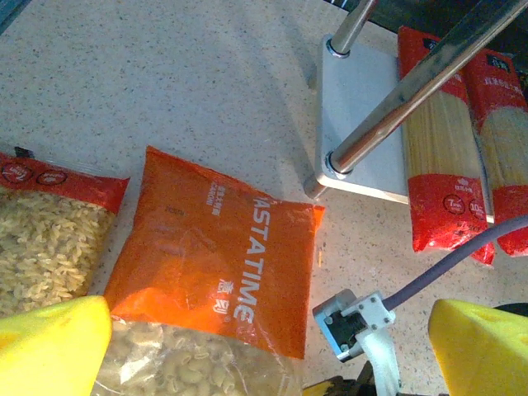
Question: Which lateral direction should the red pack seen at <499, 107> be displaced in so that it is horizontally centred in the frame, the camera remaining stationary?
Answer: left

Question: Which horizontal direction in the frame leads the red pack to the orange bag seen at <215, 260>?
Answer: left

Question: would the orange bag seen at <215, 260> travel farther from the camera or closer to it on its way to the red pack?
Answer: farther

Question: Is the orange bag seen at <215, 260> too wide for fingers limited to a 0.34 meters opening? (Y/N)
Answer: N

